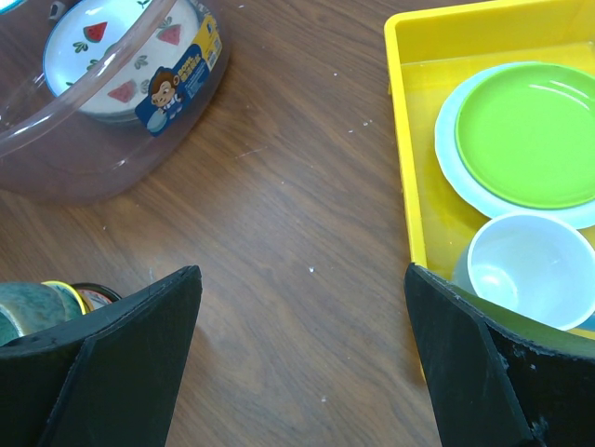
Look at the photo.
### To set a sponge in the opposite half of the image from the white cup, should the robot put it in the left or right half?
left

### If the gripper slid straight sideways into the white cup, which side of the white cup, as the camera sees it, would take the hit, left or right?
left

